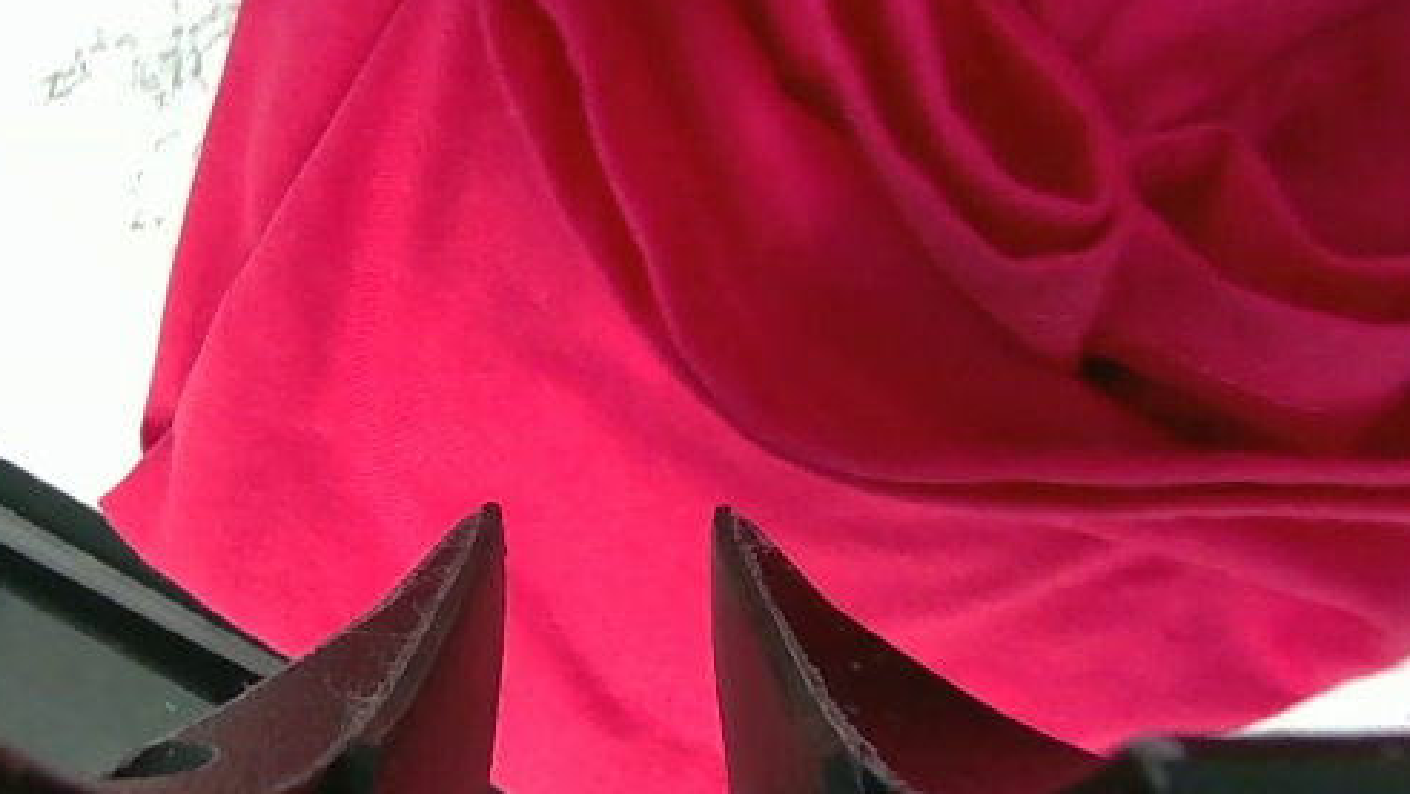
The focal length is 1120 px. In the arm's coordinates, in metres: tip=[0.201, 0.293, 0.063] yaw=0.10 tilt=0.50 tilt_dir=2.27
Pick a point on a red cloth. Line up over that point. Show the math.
Red cloth: pixel (952, 136)
Spot straight below the gripper: (676, 412)
Gap right in the picture ≈ 0.038 m
Gap up in the picture ≈ 0.058 m
Picture right, in the arm's axes = (cos(yaw), sin(yaw)) = (cos(0.10), sin(0.10)) = (0.995, 0.100)
Picture up, in the arm's axes = (-sin(yaw), cos(yaw)) = (-0.100, 0.995)
Move = gap right × picture right + gap up × picture up = 0.038 × (0.995, 0.100) + 0.058 × (-0.100, 0.995) = (0.032, 0.062) m
New position = tip + move = (0.201, 0.293) + (0.032, 0.062) = (0.233, 0.355) m
Distance to move = √(0.032² + 0.062²) = 0.070 m
Already lined up (within 0.02 m)? 0.070 ≥ 0.02, so no
